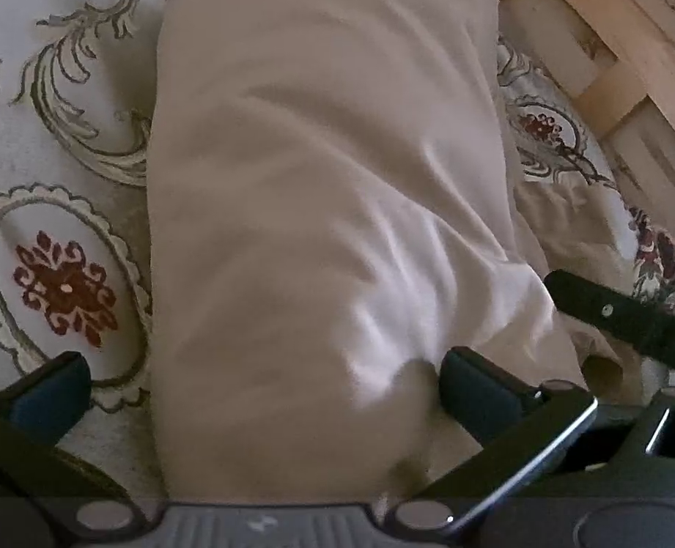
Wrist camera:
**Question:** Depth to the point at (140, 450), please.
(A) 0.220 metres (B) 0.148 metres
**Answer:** B

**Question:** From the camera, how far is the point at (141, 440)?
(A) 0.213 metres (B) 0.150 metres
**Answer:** B

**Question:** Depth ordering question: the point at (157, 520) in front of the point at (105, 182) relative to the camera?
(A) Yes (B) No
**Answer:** A

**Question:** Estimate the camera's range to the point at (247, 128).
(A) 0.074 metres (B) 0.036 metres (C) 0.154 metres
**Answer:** C

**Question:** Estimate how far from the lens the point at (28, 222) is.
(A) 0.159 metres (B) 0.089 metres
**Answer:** A

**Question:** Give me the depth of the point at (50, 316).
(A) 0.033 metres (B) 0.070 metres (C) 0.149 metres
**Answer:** C

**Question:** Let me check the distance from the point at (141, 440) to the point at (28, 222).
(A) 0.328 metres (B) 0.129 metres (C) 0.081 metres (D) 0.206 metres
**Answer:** C

